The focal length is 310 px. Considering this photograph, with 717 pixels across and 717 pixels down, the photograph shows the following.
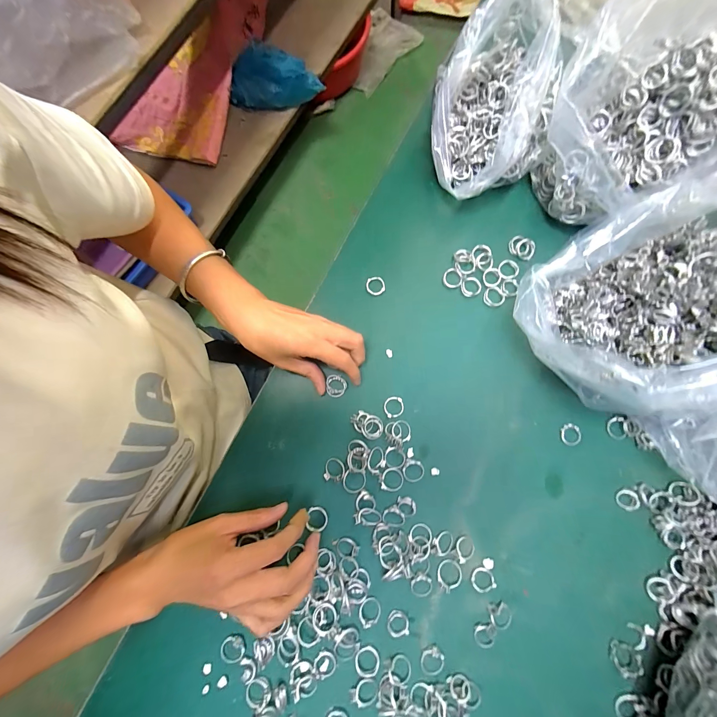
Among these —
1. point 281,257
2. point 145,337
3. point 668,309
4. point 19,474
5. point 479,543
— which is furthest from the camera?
point 281,257

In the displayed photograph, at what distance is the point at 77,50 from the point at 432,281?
2.573ft

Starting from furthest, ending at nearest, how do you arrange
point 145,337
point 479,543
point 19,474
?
1. point 479,543
2. point 145,337
3. point 19,474

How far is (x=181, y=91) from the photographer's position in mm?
1013

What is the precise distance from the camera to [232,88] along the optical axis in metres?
0.983

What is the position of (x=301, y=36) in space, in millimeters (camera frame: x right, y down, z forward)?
(-188, -1066, 1035)

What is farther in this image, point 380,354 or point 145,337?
point 380,354

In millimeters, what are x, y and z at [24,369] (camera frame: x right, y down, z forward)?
(-164, 5, 154)

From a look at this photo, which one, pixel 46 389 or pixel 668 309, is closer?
pixel 46 389

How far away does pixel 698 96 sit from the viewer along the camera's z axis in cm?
26.9

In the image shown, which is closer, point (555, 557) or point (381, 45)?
point (555, 557)

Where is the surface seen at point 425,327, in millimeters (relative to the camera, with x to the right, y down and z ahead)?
(74, -35, 348)

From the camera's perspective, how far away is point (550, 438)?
0.323m

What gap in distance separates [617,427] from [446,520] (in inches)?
7.83

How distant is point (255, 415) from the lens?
336mm

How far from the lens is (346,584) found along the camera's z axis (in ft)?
0.962

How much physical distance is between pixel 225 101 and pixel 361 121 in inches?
20.40

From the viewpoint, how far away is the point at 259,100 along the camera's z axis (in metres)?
0.986

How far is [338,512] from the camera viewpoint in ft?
1.013

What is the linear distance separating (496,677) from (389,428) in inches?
9.55

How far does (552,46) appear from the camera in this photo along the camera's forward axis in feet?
0.954

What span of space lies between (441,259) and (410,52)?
1414 millimetres

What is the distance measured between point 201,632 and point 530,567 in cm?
31.6
